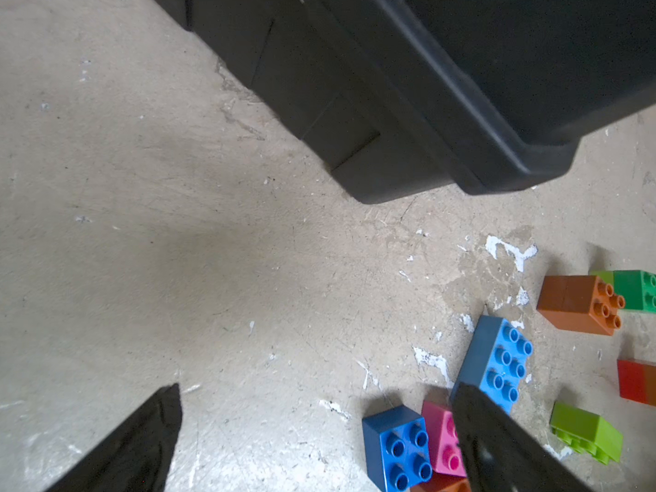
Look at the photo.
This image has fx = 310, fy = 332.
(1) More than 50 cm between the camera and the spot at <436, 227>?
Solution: No.
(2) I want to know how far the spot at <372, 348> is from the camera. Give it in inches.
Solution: 7.9 in.
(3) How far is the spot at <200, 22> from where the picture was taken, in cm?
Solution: 15.6 cm.
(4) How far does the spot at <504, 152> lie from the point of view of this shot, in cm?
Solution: 9.8 cm.
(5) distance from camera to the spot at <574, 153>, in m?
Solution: 0.111 m.
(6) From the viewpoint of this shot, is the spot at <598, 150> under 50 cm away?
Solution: Yes.
